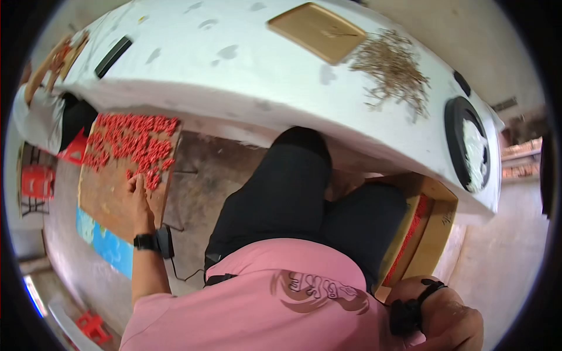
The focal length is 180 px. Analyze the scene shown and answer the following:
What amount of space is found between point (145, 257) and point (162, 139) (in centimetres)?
35.1

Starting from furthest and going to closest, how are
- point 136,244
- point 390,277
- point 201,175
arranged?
point 201,175
point 390,277
point 136,244

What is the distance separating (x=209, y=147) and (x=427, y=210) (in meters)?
1.13

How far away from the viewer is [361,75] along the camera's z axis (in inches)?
11.96

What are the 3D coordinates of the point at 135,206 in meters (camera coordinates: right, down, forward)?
(-0.312, 0.071, 0.294)

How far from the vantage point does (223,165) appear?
0.95 metres

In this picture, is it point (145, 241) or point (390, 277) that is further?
point (390, 277)

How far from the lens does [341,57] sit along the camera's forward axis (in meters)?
0.30

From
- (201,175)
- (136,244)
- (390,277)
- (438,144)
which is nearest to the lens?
(136,244)

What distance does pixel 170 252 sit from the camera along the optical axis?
312 mm

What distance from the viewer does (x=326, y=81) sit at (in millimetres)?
293

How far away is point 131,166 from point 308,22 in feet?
2.22

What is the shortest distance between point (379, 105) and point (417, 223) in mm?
627

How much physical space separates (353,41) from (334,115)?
23.3cm

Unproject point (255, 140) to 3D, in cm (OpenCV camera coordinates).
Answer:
(-9.1, -13.1, 67.9)

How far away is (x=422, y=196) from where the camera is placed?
588 millimetres

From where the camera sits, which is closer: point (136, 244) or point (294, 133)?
point (136, 244)

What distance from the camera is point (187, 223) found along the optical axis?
0.93 m

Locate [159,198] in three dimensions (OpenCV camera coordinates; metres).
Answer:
(-0.363, 0.075, 0.455)

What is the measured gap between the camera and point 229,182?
941mm

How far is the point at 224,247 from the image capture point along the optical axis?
33.7 cm

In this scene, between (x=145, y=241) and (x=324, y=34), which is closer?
(x=145, y=241)

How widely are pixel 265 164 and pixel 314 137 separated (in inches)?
5.78
